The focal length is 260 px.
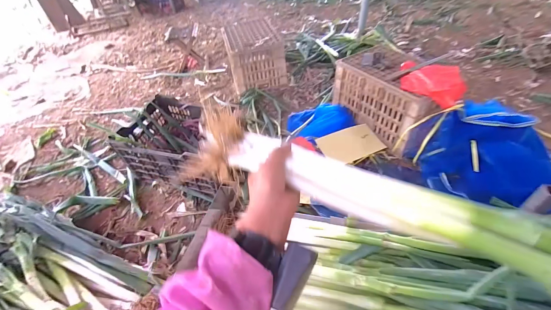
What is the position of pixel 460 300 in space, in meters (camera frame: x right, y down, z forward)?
(0.363, 0.285, 0.493)

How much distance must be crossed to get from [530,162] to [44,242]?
1.74m

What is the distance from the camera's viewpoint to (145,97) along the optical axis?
1.74 metres

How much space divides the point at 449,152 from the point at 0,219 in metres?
1.59

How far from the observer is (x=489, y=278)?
486 millimetres

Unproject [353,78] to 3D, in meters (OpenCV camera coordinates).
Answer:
(0.369, -0.360, 1.191)

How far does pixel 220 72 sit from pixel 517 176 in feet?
5.68

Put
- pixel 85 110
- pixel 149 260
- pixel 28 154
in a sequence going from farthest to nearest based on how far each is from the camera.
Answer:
1. pixel 85 110
2. pixel 28 154
3. pixel 149 260

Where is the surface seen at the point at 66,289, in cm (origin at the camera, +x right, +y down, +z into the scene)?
(-60.1, 38.7, 76.8)

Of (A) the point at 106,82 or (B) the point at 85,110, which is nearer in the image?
(B) the point at 85,110

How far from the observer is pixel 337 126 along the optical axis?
1.25 meters

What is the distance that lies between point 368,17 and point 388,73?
165.6 centimetres

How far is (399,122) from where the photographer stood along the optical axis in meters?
1.08

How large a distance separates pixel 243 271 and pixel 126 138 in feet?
3.23

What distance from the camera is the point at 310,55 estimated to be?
185.6cm

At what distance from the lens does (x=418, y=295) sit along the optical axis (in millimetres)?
522

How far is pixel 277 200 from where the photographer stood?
0.32 m

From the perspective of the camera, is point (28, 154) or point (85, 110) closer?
point (28, 154)

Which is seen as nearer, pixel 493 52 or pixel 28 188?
pixel 28 188

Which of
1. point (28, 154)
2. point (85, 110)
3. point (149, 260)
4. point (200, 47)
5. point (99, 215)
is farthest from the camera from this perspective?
point (200, 47)

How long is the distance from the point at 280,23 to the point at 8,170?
7.038ft

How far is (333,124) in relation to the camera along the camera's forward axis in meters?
1.25

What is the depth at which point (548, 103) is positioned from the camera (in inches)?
52.73
